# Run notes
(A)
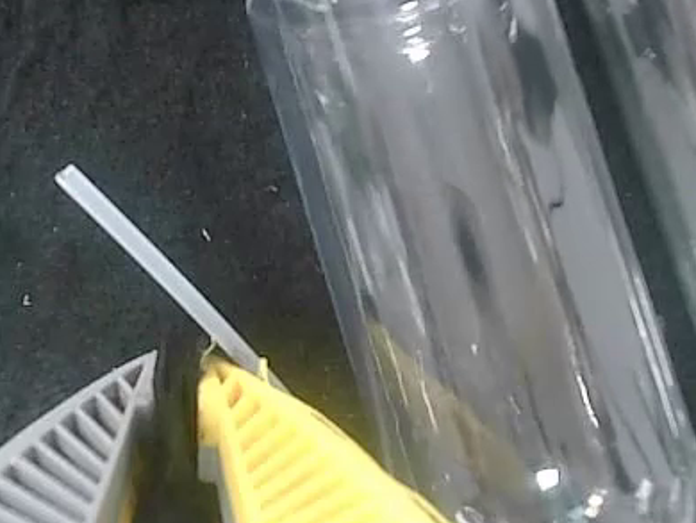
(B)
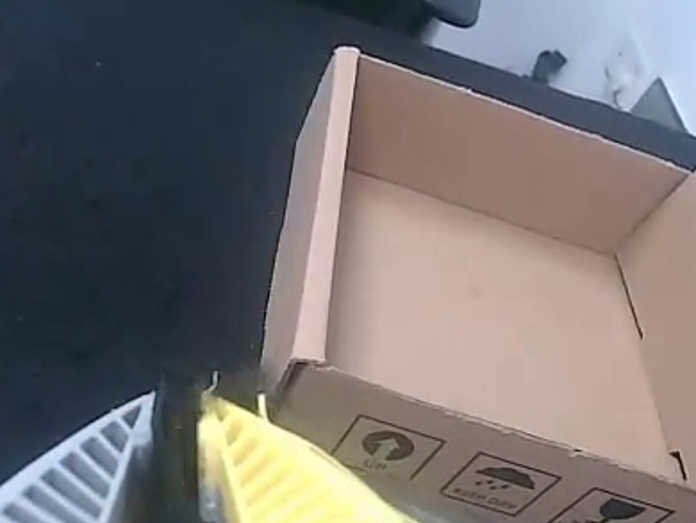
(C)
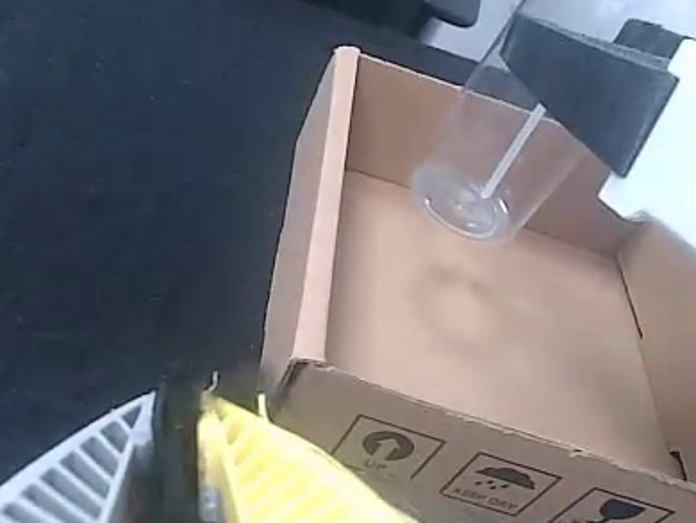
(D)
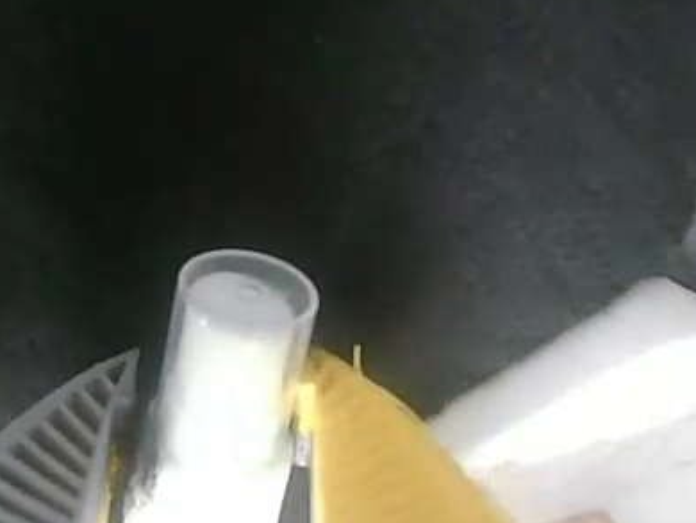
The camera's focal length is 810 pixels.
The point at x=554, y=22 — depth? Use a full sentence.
From the viewpoint of this photo, the point at x=554, y=22 is 0.121 m away.
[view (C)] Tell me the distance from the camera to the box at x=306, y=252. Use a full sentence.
The estimated depth of the box at x=306, y=252 from the camera is 0.224 m.
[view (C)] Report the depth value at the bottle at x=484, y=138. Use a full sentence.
The bottle at x=484, y=138 has a depth from the camera of 0.248 m.
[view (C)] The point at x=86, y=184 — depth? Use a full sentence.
The camera sees the point at x=86, y=184 at a depth of 0.282 m.
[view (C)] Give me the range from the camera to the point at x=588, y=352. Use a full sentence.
From the lens, the point at x=588, y=352 is about 0.315 m away.
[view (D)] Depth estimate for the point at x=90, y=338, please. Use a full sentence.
By my estimate, the point at x=90, y=338 is 0.133 m from the camera.
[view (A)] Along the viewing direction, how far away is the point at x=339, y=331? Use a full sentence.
The estimated depth of the point at x=339, y=331 from the camera is 0.141 m.
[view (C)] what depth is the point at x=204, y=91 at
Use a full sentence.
The point at x=204, y=91 lies at roughly 0.343 m from the camera.
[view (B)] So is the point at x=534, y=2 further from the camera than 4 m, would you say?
no
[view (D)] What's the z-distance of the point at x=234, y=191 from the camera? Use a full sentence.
The z-distance from the camera to the point at x=234, y=191 is 0.124 m.
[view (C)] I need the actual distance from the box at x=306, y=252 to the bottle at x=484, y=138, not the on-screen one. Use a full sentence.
The 3D distance between the box at x=306, y=252 and the bottle at x=484, y=138 comes to 0.066 m.
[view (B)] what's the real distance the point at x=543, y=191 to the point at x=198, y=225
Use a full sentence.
The actual distance between the point at x=543, y=191 and the point at x=198, y=225 is close to 0.146 m.
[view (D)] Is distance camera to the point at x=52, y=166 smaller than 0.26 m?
yes
